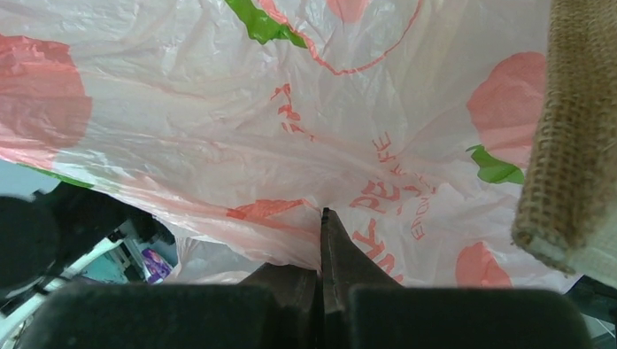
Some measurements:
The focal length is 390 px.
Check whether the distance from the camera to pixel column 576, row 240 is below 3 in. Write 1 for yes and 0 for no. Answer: 1
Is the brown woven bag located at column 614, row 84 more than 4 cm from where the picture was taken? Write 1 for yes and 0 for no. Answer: 1
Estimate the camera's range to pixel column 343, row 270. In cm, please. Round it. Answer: 9 cm
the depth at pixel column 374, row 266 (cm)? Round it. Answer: 9 cm
